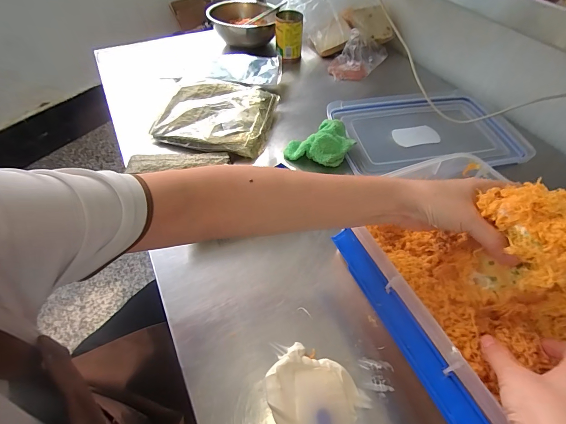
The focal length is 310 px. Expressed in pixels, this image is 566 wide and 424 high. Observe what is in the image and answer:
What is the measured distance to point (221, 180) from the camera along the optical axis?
30.9 centimetres

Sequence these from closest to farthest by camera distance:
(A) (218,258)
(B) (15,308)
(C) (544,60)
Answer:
1. (B) (15,308)
2. (A) (218,258)
3. (C) (544,60)

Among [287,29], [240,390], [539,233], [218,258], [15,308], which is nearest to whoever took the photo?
[15,308]

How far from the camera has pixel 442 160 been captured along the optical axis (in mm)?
459

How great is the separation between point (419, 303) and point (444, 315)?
0.129ft

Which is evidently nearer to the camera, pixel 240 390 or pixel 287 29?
pixel 240 390

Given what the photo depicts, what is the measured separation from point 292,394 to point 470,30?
893mm

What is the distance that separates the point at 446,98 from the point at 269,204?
0.637m

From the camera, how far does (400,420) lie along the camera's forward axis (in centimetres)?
34.6

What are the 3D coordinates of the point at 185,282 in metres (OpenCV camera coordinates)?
(-0.141, 0.102, 0.448)

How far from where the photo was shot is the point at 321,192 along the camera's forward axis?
0.317 m

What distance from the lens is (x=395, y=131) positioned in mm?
678

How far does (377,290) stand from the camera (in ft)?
1.164

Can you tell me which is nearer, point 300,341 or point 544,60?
point 300,341

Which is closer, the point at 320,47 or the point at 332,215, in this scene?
the point at 332,215

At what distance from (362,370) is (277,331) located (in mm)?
112

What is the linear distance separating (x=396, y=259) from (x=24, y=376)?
363 mm

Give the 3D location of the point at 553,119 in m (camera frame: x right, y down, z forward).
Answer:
(0.577, -0.198, 0.665)

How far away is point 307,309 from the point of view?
420mm

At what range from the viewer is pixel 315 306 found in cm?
42.3

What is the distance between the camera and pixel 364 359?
38.1cm

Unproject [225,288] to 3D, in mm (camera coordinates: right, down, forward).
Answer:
(-80, 107, 437)

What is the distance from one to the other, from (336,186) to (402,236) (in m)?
0.141
